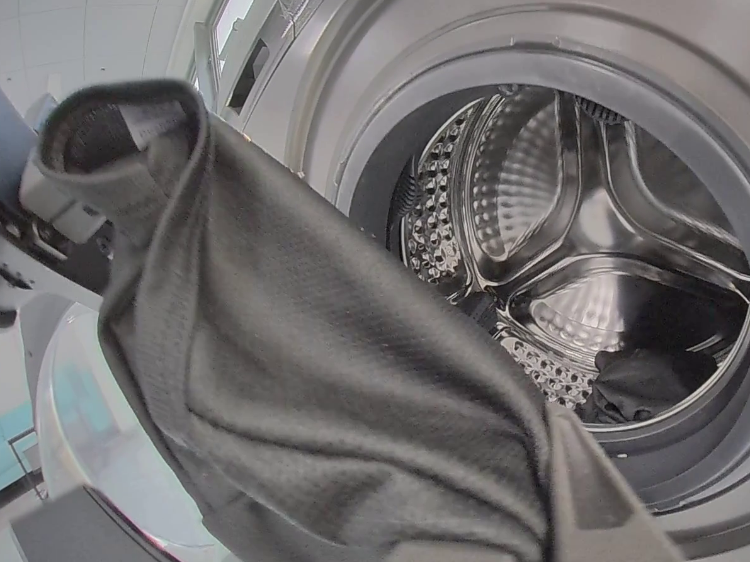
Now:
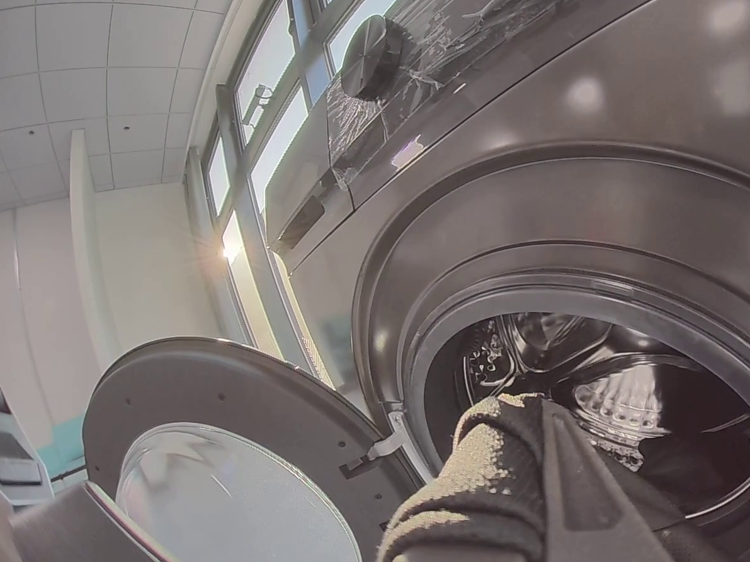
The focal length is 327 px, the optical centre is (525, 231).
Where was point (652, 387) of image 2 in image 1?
[612, 300]
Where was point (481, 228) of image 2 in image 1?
[409, 20]
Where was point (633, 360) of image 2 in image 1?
[593, 267]
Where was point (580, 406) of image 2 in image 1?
[538, 323]
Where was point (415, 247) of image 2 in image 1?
[345, 62]
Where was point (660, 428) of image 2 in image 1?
[620, 349]
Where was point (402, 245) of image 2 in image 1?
[334, 64]
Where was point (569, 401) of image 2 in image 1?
[524, 317]
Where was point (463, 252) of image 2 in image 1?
[390, 53]
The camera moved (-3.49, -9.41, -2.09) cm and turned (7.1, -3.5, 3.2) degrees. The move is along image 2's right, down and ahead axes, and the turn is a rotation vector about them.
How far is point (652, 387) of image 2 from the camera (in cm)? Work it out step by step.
Match in image 1: (612, 300)
Lens distortion: too large to triangulate
Estimated depth ≈ 46.3 cm
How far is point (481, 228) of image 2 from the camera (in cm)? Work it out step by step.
Match in image 1: (409, 20)
Lens distortion: too large to triangulate
Estimated depth ≈ 19.9 cm
